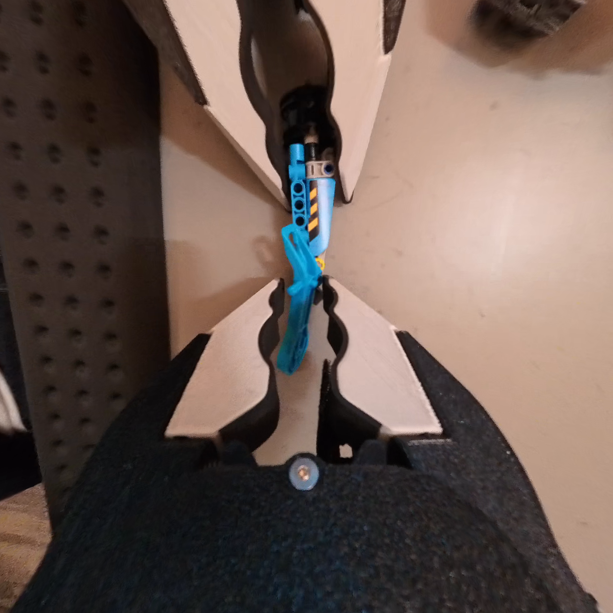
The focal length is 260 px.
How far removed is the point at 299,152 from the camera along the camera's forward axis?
131mm

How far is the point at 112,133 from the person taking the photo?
14.3 cm

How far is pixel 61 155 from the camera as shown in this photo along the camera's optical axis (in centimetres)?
14.6

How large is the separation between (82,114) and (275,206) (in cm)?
11.2

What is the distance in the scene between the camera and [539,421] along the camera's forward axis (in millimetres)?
177

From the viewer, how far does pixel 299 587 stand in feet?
0.126

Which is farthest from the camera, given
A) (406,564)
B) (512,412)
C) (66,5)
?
(512,412)

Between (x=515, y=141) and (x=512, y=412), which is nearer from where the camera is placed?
(x=515, y=141)

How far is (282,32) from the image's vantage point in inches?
5.59

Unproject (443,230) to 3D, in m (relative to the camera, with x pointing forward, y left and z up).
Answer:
(0.157, -0.083, 0.046)

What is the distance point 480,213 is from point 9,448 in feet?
1.623

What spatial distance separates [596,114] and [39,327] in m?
0.349

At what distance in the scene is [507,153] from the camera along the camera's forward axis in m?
0.145

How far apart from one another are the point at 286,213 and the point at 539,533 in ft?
0.530

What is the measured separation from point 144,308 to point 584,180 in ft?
0.886

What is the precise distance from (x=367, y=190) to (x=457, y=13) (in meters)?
0.093

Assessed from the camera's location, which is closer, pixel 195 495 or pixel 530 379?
pixel 195 495

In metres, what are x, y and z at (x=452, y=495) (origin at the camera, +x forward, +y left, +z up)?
(0.048, -0.027, -0.035)

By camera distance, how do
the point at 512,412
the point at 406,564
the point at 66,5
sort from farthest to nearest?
the point at 512,412, the point at 66,5, the point at 406,564

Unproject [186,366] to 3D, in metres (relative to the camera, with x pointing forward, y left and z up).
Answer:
(0.081, 0.037, -0.018)

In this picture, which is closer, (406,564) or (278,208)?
(406,564)

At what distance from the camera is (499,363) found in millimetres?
171

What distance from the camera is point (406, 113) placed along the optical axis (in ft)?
0.478
